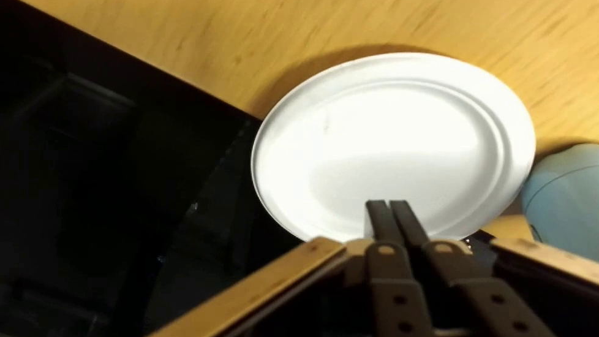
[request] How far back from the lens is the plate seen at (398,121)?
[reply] The depth is 26.0 cm.
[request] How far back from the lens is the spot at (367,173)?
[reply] The depth is 29.0 cm.
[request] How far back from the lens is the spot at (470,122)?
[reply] The depth is 25.5 cm.
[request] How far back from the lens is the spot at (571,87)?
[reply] The depth is 23.9 cm.
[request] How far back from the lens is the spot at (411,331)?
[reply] The depth is 8.3 cm.
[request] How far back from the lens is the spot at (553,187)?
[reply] The depth is 25.5 cm.
